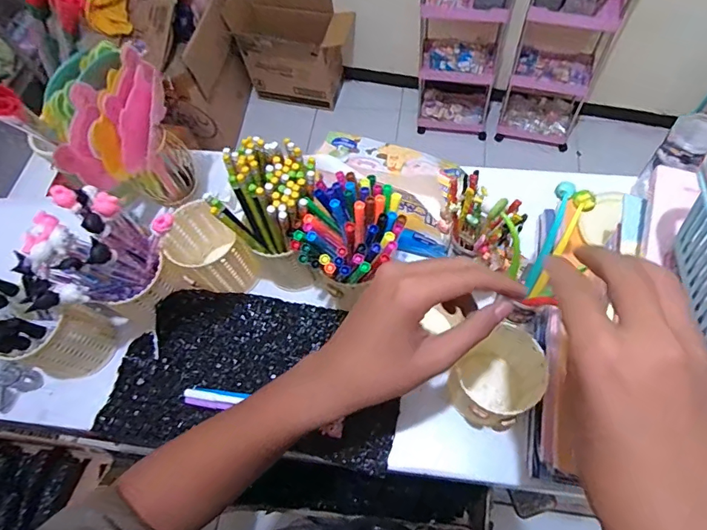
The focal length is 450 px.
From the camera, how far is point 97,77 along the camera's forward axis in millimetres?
478

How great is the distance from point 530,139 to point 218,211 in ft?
5.886

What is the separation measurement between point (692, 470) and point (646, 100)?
2019 mm

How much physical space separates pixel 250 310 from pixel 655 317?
1.432 feet

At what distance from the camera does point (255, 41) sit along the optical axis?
1.857m

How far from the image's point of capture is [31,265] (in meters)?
0.429

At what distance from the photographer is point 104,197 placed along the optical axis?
0.430 meters

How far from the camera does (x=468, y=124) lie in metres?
1.926

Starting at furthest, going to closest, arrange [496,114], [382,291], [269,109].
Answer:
1. [269,109]
2. [496,114]
3. [382,291]

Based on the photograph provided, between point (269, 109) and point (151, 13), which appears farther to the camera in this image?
point (269, 109)

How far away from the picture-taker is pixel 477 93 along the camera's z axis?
74.05 inches

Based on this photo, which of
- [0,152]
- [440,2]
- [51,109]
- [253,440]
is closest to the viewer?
[253,440]

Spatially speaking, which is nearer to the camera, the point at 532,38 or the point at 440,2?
the point at 440,2

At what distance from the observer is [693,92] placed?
162.7 centimetres

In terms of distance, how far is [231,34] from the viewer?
186.7 centimetres

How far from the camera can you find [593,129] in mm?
1812

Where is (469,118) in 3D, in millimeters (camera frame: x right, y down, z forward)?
(509, -637, 1928)

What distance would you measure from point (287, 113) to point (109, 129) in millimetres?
1704

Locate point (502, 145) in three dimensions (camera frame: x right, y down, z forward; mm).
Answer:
(660, -526, 1943)

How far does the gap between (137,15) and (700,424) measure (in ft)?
6.801

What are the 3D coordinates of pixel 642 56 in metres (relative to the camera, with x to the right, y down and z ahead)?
(1.114, -0.800, 1.667)

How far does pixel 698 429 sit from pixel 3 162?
0.766 m

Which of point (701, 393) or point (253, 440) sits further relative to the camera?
point (253, 440)
